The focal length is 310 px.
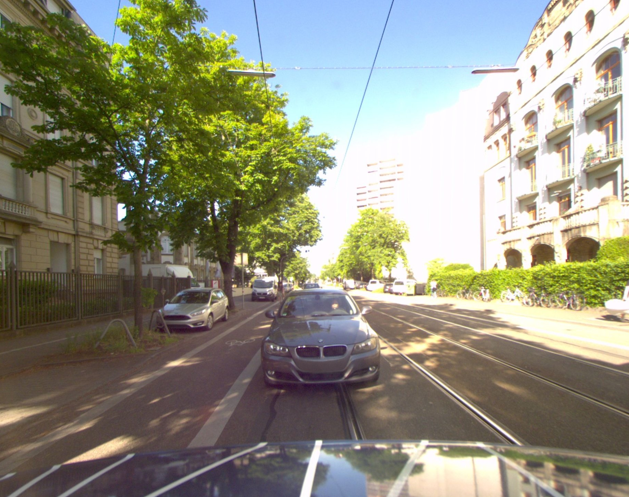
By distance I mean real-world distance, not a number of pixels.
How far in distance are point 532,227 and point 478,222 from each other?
1563cm

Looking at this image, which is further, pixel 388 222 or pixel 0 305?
pixel 388 222

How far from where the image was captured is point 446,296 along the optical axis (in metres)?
26.2

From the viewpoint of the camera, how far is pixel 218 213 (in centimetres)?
1692

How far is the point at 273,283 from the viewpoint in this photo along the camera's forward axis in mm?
30246

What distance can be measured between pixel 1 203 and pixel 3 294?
7.51m

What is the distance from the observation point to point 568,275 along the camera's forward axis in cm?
1361

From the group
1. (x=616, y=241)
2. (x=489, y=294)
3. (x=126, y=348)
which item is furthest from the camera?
(x=489, y=294)

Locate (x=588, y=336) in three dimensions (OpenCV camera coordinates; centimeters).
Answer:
(781, 251, 853)

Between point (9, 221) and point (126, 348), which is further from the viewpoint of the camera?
point (9, 221)

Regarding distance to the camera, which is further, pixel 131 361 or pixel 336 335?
pixel 131 361

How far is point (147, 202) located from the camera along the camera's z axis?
7800mm

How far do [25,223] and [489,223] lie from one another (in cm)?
3471

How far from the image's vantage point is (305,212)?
42.1 meters

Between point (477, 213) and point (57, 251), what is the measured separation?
128 ft

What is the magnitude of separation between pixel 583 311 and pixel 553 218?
32.7 feet

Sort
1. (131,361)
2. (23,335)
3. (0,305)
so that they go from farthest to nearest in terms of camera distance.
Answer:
(0,305) > (23,335) > (131,361)

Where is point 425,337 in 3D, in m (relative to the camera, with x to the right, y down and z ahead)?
(3.27, 2.60, 8.83)

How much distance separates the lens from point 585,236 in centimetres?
1741

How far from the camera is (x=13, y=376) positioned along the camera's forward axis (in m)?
5.81

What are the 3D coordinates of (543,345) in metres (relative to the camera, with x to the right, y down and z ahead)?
(5.81, 2.44, 7.57)

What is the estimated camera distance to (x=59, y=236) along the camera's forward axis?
60.7ft

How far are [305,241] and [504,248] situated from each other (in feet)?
80.4
